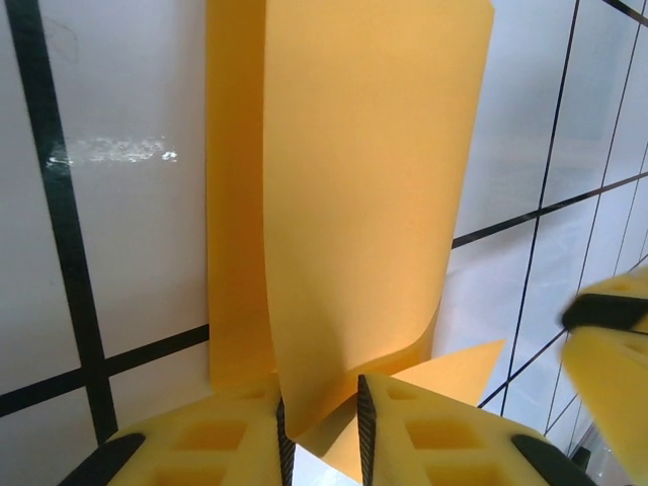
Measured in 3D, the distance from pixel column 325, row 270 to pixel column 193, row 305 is 3.0 centimetres.
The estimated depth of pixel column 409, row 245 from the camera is 12.0 centimetres.
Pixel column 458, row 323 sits 16.9 centimetres from the camera.
